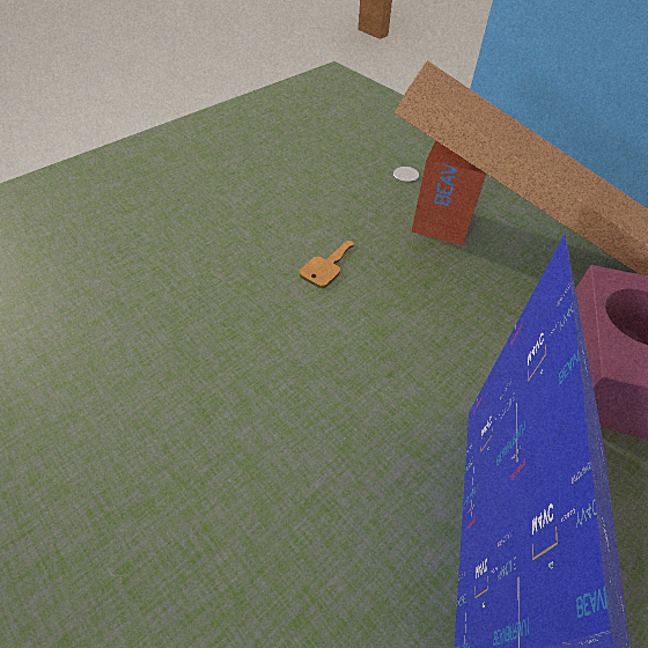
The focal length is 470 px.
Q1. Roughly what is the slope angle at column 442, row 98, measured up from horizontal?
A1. Around 22 deg

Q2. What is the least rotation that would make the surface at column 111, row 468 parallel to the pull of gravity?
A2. Around 90 deg

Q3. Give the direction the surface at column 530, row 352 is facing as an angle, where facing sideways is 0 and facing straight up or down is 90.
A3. Around 0 deg

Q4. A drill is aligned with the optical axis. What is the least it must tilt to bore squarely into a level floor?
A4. Around 39 deg

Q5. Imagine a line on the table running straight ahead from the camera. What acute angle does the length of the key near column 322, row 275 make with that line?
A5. Around 35 deg

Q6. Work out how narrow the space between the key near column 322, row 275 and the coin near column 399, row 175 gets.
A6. Around 0.09 meters

